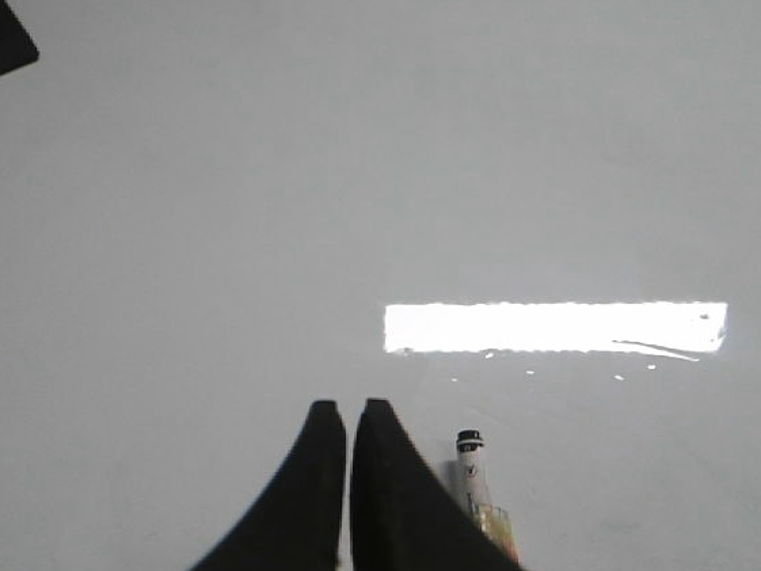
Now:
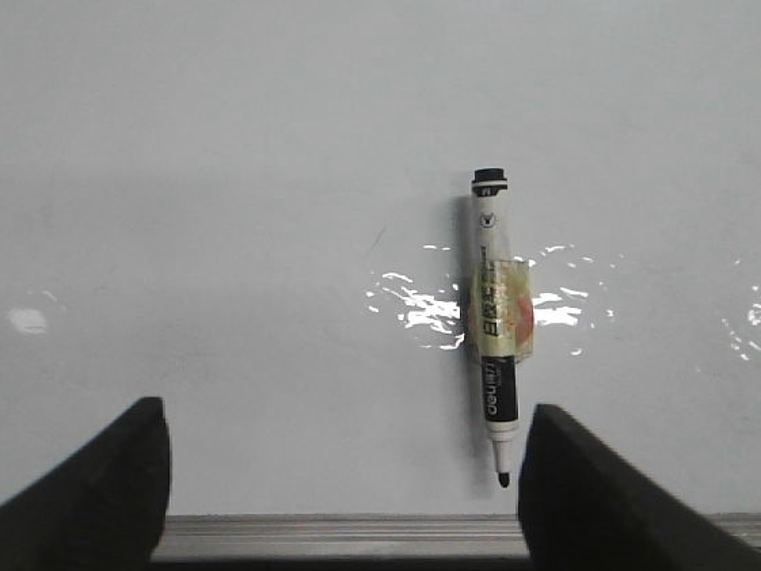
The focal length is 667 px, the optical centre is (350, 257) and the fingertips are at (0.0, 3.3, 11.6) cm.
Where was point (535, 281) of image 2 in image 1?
[515, 530]
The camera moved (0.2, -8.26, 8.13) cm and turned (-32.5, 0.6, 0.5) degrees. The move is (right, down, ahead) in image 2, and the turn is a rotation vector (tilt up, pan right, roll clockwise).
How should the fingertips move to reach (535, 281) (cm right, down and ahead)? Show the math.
In image 1: (515, 530)
Lens distortion: small
Corrected for the turn = (515, 530) rotated by (32.5, -0.6, -0.5) degrees = (499, 135)
Shift in y = 135 − 281 = -146 px
Pixels from centre = 135 − 257 = -122 px
Depth = (focal length × move down − pixels from centre × move ahead) / shift = (667 × (-8.26) − (-122) × 8.13) / (-146) = (-5509.42 − (-991.86)) / (-146) = -4517.56 / (-146) = 30.9 cm
Right of the camera = (x − centre x) × depth / focal length = (535 − 350) × 30.9 / 667 = 8.6 cm
Down from the camera = (y − centre y) × depth / focal length = (281 − 257) × 30.9 / 667 = 1.1 cm
From the fingertips = (right, down, depth) − fingertips = (8.6, 1.1, 30.9) − (0.0, 3.3, 11.6) = (8.6, -2.2, 19.3) cm
Between the fingers? no
